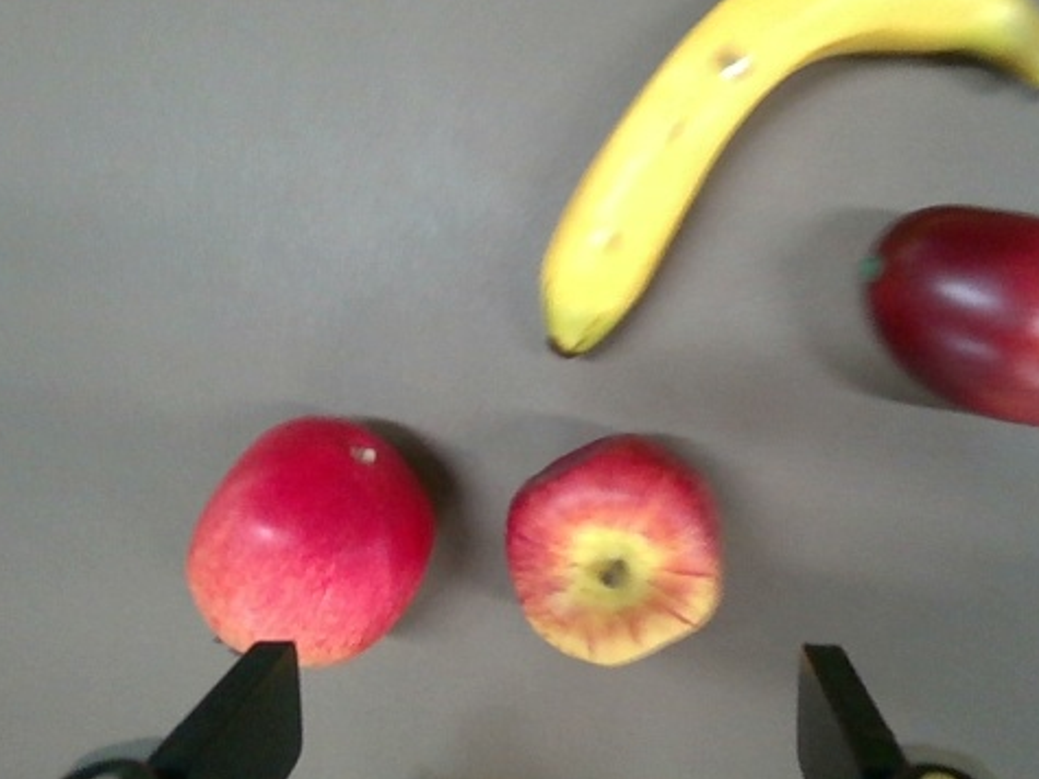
If this photo were printed on thin paper and viewed from the front, which side would the apple @ [311, 548] be on, right or left? Left
If the image were mirrored left to right before planning, on which side, left or right, would the apple @ [311, 548] appear? Right
